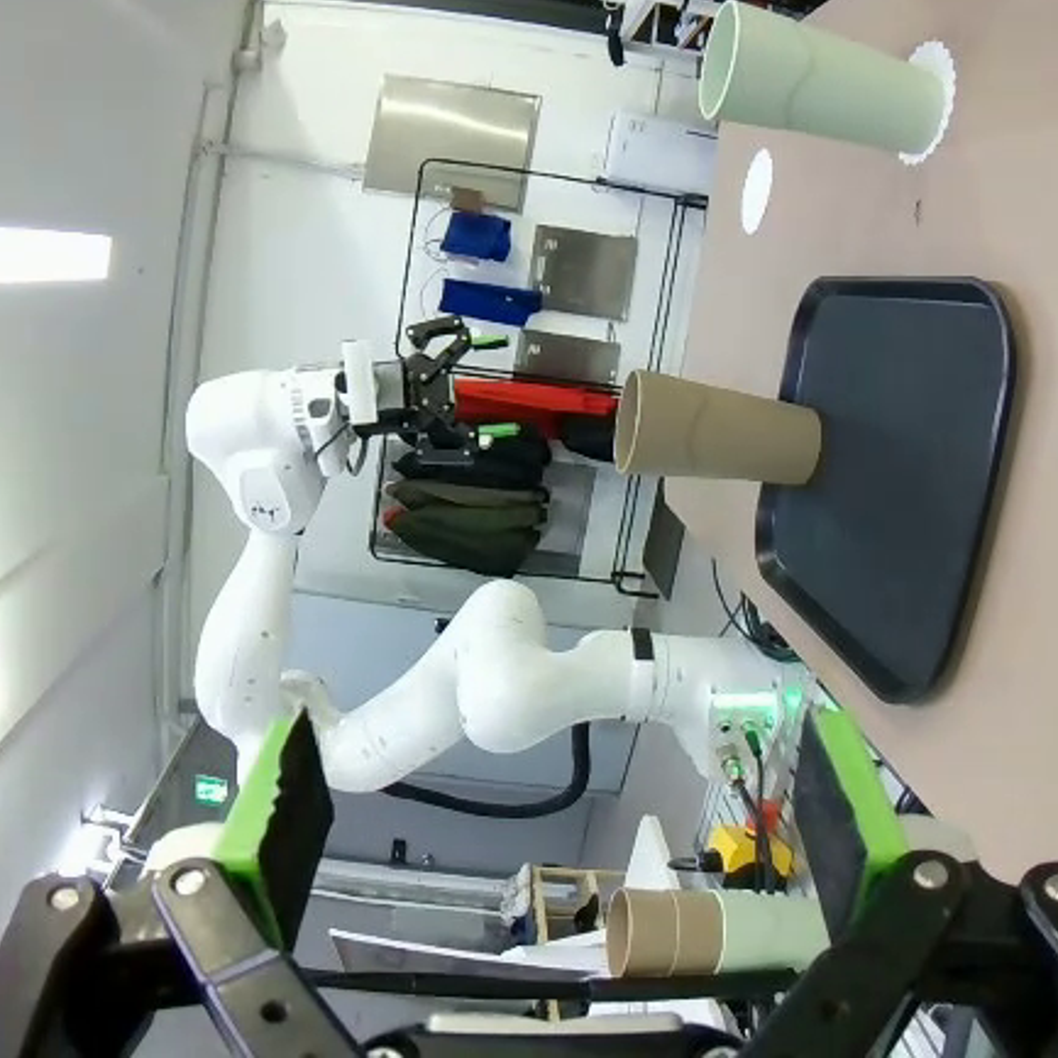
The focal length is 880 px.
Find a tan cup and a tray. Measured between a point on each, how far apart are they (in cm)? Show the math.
Tan cup: at (675, 428), depth ≈ 66.8 cm
Tray: at (905, 362), depth ≈ 56.7 cm
Gap in the image plane ≈ 15.3 cm
Depth gap = 66.8 - 56.7 = 10.1 cm
Total distance = √(gap in the image plane² + depth gap²) = √(15.3² + 10.1²) = 18.3 cm
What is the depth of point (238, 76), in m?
4.045
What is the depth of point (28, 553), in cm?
298.0
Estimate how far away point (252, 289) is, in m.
4.297
